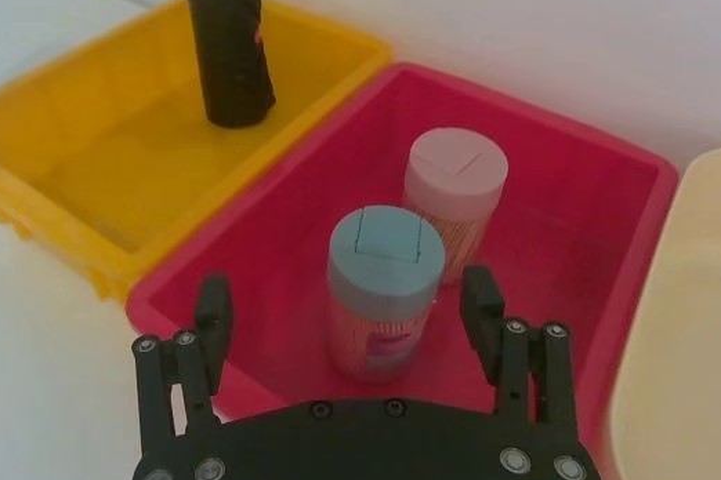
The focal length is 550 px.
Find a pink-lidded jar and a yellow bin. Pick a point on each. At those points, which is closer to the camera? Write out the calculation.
Pink-lidded jar: at (457, 168), depth ~ 26.9 cm
Yellow bin: at (93, 152), depth ~ 39.4 cm
Depths: 26.9 < 39.4
Closer: pink-lidded jar
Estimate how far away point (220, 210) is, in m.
0.266
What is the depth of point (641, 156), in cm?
29.7
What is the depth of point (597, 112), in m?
0.368
